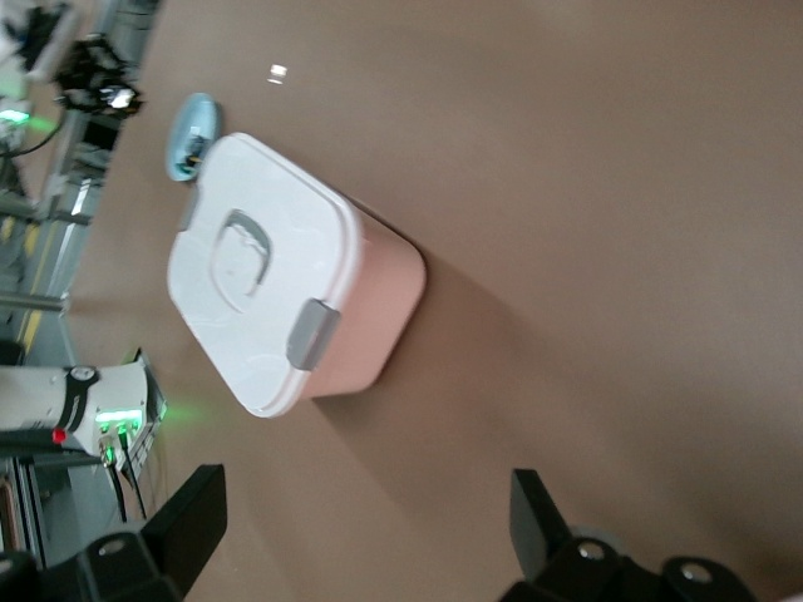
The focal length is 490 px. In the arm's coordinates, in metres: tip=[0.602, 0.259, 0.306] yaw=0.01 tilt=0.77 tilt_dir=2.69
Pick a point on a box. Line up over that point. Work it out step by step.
Box: at (270, 295)
Where the gripper would land: (636, 428)
Error right in the picture ≈ -0.300 m
Error up in the picture ≈ 0.133 m
Picture right, in the arm's axes = (cos(yaw), sin(yaw)) = (cos(0.01), sin(0.01)) = (1.000, 0.010)
Picture up, in the arm's axes = (-sin(yaw), cos(yaw)) = (-0.010, 1.000)
Move = error right × picture right + error up × picture up = -0.300 × (1.000, 0.010) + 0.133 × (-0.010, 1.000) = (-0.301, 0.130) m
New position = tip + move = (0.602, 0.259) + (-0.301, 0.130) = (0.301, 0.389) m
Length of the move = √((-0.301)² + 0.130²) = 0.328 m
Already lined up (within 0.02 m)? 0.328 ≥ 0.02, so no
